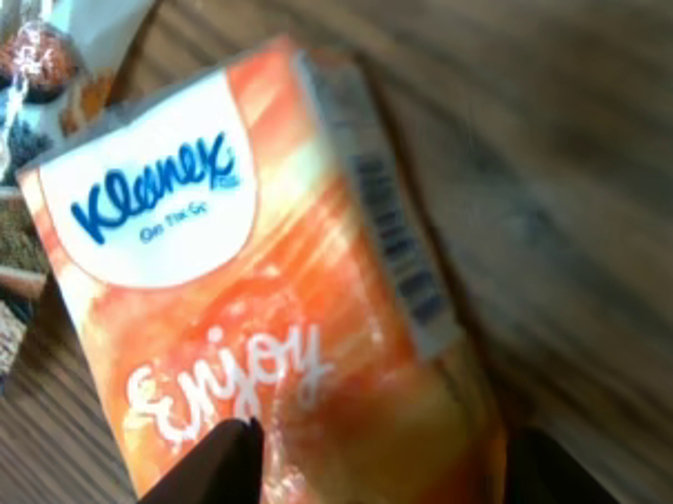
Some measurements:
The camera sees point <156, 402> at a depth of 110 millimeters.
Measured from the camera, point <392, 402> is 96 millimeters away.
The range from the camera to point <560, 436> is 114 millimeters.
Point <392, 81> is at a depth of 117 millimeters.
